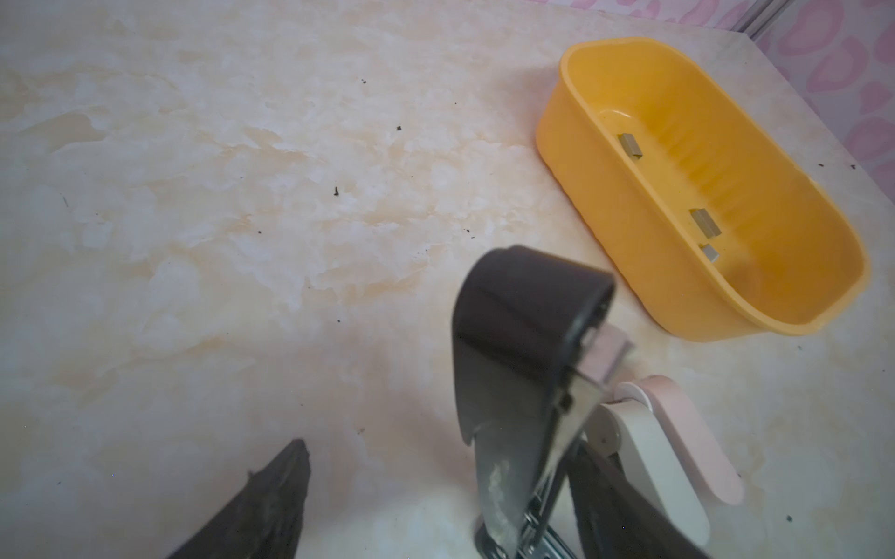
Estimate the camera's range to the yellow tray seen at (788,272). 26 centimetres
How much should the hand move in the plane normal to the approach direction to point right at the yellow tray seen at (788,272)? right 29 centimetres, then down 2 centimetres
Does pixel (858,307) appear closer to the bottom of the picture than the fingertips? no
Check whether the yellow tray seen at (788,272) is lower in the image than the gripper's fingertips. no
